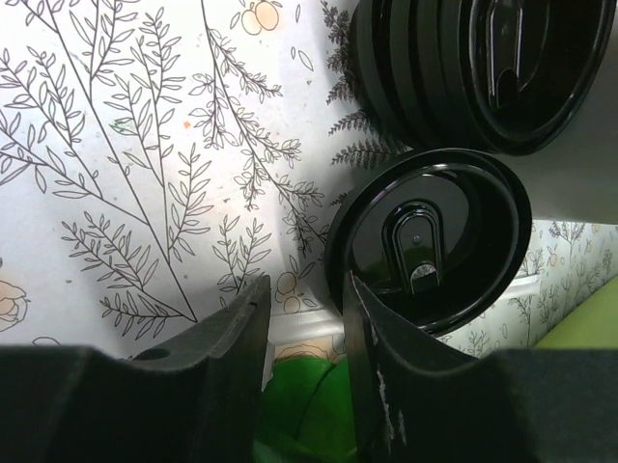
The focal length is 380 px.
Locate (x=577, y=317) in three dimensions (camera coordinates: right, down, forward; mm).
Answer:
(195, 60, 273)

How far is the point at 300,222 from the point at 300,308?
0.037m

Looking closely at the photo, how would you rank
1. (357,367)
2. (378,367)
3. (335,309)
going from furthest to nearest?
(335,309)
(357,367)
(378,367)

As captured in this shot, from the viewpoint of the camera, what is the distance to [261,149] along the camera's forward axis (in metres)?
0.147

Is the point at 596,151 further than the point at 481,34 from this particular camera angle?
Yes

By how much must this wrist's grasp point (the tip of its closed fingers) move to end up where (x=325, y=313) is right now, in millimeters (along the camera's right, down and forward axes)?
(9, 15, 20)

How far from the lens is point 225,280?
14.5cm

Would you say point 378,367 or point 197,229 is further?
point 197,229

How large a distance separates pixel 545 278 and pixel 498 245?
138 millimetres

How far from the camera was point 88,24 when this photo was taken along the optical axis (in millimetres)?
114

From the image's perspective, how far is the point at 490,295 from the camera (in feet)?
0.560

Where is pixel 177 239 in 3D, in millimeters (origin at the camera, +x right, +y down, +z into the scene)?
(-47, 1, 134)

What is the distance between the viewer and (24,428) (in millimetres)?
30

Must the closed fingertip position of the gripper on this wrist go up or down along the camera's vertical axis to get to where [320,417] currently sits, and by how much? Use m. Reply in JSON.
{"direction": "down", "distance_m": 0.060}

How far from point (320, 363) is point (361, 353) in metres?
0.079

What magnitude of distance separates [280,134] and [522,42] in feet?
0.349

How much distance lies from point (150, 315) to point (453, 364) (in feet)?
0.339

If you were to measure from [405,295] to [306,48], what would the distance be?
11.6 cm

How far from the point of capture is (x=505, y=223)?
158 mm

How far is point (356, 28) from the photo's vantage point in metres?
0.143

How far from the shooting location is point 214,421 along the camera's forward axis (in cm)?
6.5

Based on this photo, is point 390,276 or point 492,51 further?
point 390,276

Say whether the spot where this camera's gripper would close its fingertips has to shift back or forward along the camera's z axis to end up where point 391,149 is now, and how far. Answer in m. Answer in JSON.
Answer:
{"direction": "forward", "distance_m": 0.032}

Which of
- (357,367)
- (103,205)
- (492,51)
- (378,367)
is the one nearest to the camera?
(378,367)

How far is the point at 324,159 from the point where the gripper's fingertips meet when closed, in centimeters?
5.4

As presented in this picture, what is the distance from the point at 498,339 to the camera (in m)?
0.246

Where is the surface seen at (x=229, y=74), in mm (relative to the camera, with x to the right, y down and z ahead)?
(-29, -59, 138)
